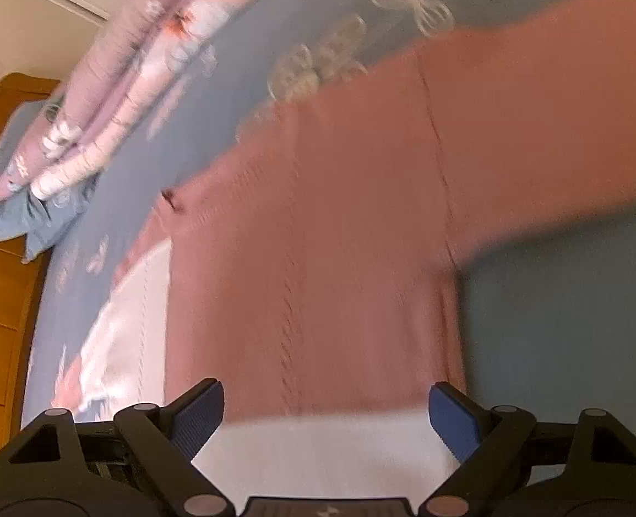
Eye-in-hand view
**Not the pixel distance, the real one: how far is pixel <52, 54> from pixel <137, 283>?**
80.7 inches

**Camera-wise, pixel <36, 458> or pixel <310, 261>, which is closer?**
Pixel <36, 458>

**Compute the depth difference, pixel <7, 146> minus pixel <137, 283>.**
29.0 inches

